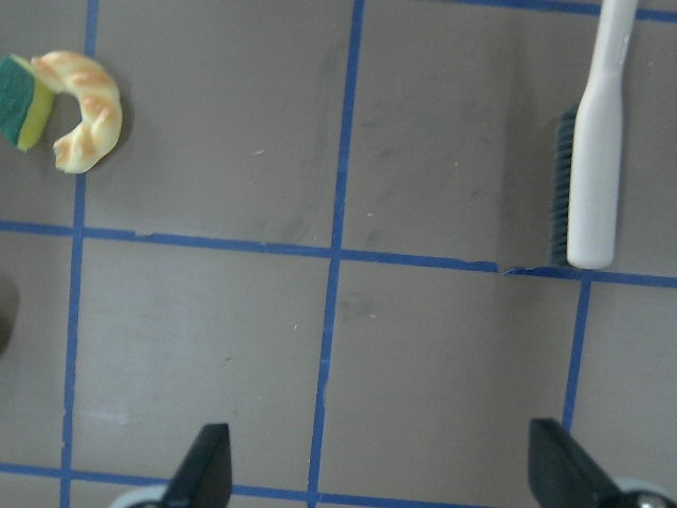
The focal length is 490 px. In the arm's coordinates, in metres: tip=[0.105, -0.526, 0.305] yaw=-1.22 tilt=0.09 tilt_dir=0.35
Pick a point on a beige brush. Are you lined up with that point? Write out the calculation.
Beige brush: at (591, 180)
Where the gripper would land: (356, 312)
Error right in the picture ≈ 0.193 m
Error up in the picture ≈ 0.111 m
Picture right, in the arm's axes = (cos(yaw), sin(yaw)) = (cos(-1.22), sin(-1.22)) = (0.344, -0.939)
Picture up, in the arm's axes = (-sin(yaw), cos(yaw)) = (0.939, 0.344)
Move = error right * picture right + error up * picture up = 0.193 * (0.344, -0.939) + 0.111 * (0.939, 0.344) = (0.171, -0.143) m
New position = tip + move = (0.105, -0.526) + (0.171, -0.143) = (0.276, -0.669) m
Length of the move = sqrt(0.171^2 + (-0.143)^2) = 0.223 m
Lined up (within 0.02 m)? 0.223 >= 0.02, so no
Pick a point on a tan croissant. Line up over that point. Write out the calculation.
Tan croissant: at (85, 105)
Where the gripper would land: (356, 312)
Error right in the picture ≈ -0.236 m
Error up in the picture ≈ 0.193 m
Picture right, in the arm's axes = (cos(yaw), sin(yaw)) = (cos(-1.22), sin(-1.22)) = (0.344, -0.939)
Picture up, in the arm's axes = (-sin(yaw), cos(yaw)) = (0.939, 0.344)
Move = error right * picture right + error up * picture up = -0.236 * (0.344, -0.939) + 0.193 * (0.939, 0.344) = (0.100, 0.288) m
New position = tip + move = (0.105, -0.526) + (0.100, 0.288) = (0.205, -0.238) m
Length of the move = sqrt(0.100^2 + 0.288^2) = 0.305 m
Lined up already (within 0.02 m)? 0.305 >= 0.02, so no
